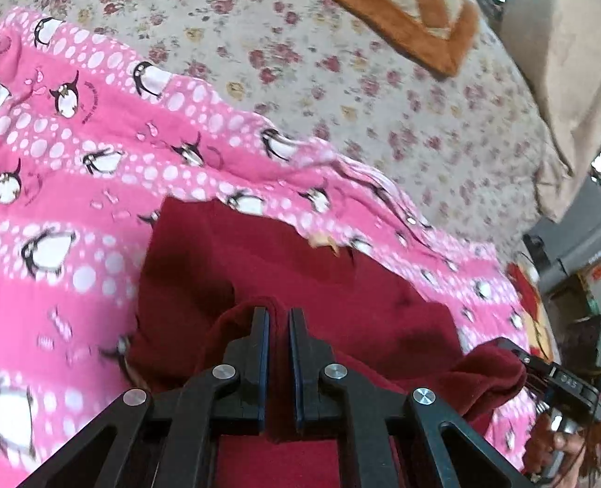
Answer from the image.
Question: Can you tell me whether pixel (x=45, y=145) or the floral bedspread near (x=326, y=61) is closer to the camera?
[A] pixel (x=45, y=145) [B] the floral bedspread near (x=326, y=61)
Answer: A

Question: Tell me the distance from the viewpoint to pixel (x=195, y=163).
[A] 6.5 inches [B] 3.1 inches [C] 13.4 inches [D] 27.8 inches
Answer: C

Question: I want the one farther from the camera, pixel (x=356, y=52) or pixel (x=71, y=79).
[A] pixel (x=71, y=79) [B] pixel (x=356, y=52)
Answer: B

